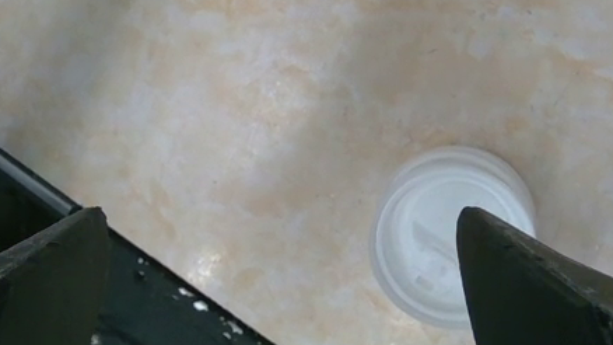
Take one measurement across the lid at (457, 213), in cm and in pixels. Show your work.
Real size ≈ 10.2 cm
Edge pixels: (395, 302), (497, 158)
Size in pixels = √((497 - 395)² + (302 - 158)²) = 176 px
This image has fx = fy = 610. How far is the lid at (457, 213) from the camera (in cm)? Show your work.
Distance from the camera = focal length × real size / size in pixels = 610 × 10.2 / 176 = 35.4 cm
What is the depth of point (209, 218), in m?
0.459
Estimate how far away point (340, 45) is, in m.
0.429
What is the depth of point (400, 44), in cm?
41.2
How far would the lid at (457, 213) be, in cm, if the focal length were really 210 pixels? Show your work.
Distance from the camera = focal length × real size / size in pixels = 210 × 10.2 / 176 = 12.2 cm
